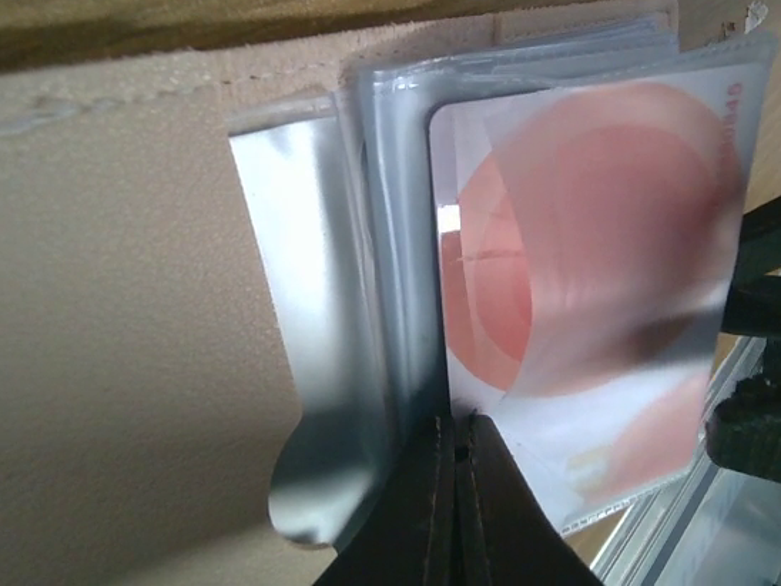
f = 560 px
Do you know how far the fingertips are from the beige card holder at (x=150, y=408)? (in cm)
Close to 5.1 cm.
